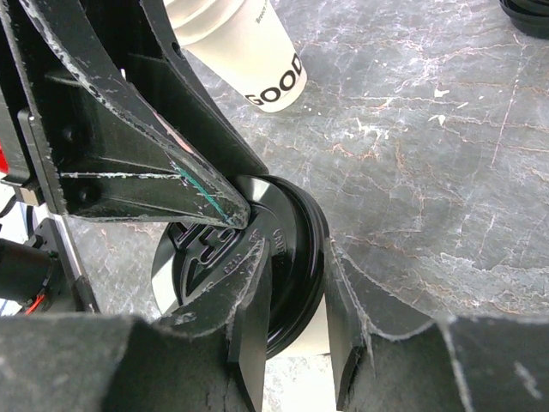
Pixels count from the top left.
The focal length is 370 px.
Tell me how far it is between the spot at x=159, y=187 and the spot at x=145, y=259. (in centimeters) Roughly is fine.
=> roughly 24 cm
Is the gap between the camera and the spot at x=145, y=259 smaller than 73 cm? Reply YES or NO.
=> YES
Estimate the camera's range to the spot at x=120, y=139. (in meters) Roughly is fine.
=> Roughly 0.16 m from the viewpoint.
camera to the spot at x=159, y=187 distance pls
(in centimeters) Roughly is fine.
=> 17 cm or so.
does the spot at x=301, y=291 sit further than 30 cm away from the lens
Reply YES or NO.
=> NO
